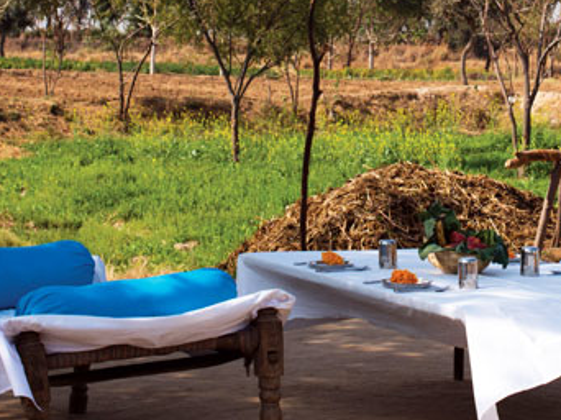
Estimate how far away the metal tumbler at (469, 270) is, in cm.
349.6
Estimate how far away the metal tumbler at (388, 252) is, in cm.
410.9
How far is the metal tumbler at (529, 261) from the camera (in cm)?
388.5
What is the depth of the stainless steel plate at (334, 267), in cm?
413.7
